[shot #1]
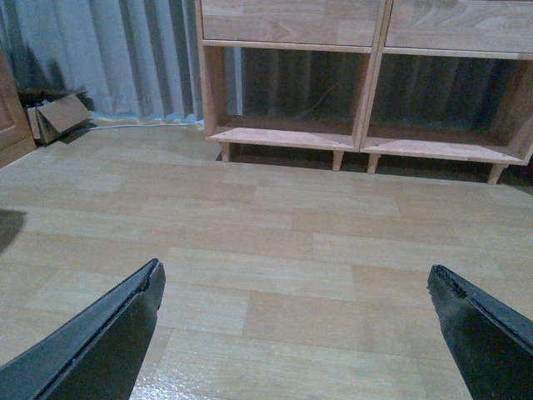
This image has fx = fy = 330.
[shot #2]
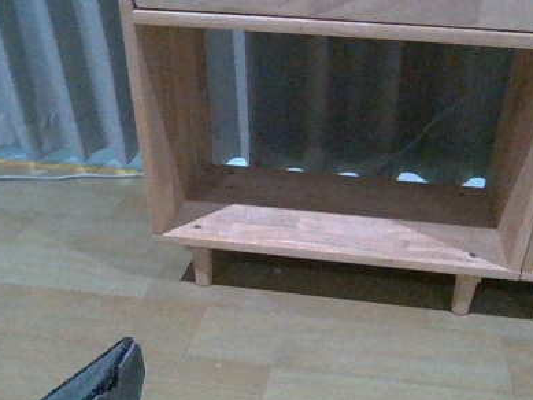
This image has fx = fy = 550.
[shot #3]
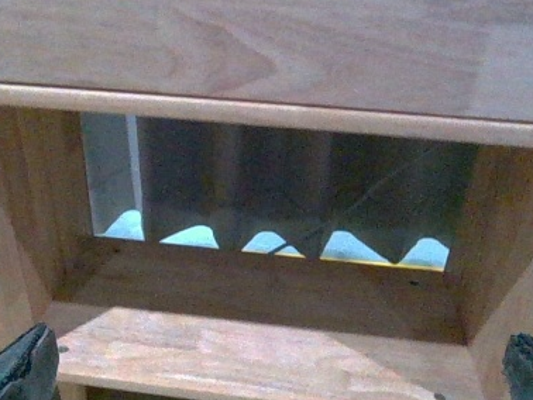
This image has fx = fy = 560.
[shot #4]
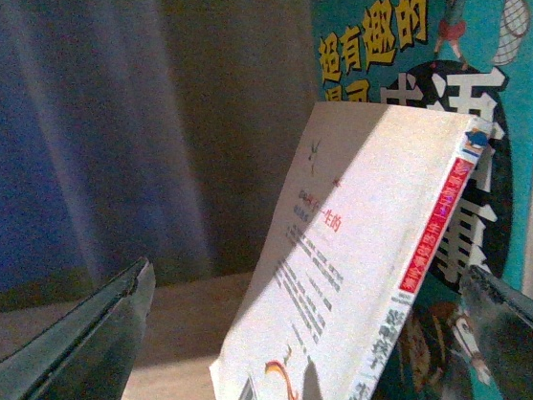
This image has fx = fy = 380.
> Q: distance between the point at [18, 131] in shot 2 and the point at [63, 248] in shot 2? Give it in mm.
About 485mm.
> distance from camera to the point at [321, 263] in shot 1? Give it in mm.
The depth is 869mm.
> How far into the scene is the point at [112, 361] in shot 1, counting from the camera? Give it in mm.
It's 75mm away.
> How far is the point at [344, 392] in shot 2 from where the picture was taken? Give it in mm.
I'd estimate 756mm.
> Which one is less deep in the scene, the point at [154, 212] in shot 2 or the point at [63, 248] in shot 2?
The point at [154, 212] in shot 2, I think.
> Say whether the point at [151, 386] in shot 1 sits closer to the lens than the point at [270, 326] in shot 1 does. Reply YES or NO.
YES
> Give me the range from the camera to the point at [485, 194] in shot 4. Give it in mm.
Depth: 129mm.
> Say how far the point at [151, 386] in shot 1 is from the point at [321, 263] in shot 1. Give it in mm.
approx 481mm
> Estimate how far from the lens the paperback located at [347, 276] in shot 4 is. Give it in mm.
Estimated at 156mm.
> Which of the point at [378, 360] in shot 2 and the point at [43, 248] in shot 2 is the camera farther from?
Looks like the point at [43, 248] in shot 2.
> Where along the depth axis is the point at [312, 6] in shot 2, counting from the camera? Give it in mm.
Roughly 697mm from the viewpoint.
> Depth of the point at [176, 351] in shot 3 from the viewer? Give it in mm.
I'd say 699mm.
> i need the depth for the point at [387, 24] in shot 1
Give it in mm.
1012mm or so.
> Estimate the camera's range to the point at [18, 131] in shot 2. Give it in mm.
Somewhere near 1446mm.
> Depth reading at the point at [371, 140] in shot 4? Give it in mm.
About 168mm.
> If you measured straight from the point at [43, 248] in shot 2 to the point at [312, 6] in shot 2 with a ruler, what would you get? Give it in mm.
The distance is about 731mm.
